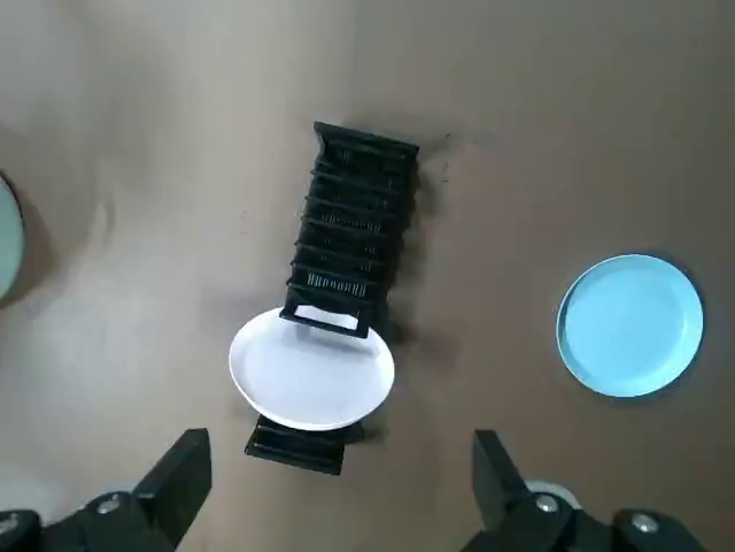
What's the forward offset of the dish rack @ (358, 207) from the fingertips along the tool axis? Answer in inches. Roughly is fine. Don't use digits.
sixteen inches
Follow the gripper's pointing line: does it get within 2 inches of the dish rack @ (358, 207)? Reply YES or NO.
NO
